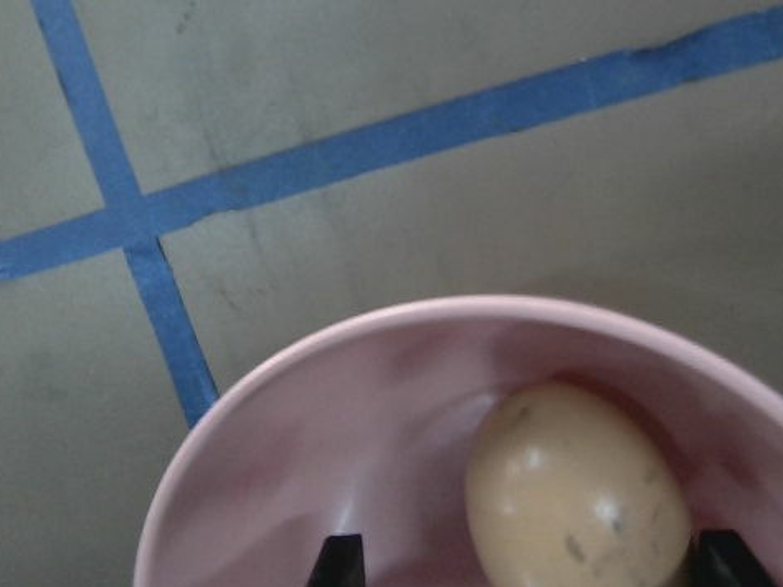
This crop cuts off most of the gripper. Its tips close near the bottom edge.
Query: Am I, at my fingertips, closer than 1 cm to the egg?
Result: no
